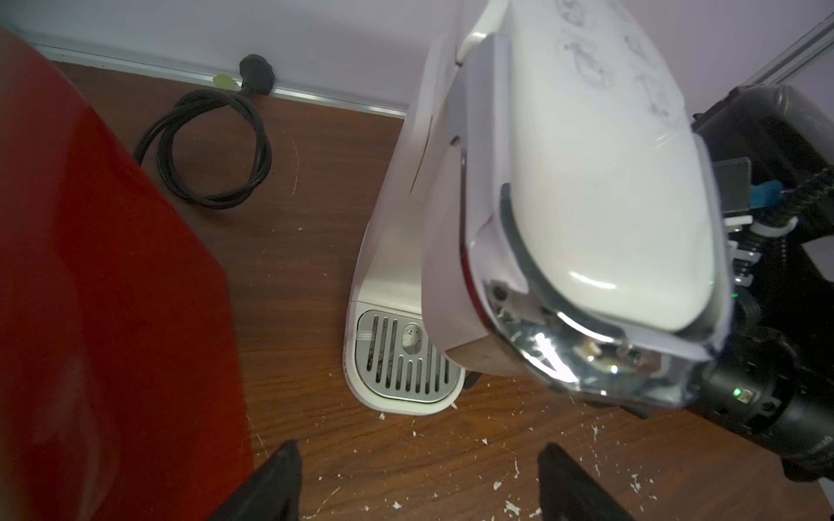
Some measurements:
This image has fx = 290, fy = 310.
What left-right and up-down translation of the end effector aligns it with the black plug, leaving depth alone, in inches? Answer in a sentence. To aim the arm at the black plug, jog it 7.3 inches to the left and 5.2 inches up.
how far do the fingers have to go forward to get to the black plug
Report lengths in inches. Answer in a sentence. Ignoring sideways offset, the black plug is ahead of the fingertips along the gripper's axis by 13.4 inches.
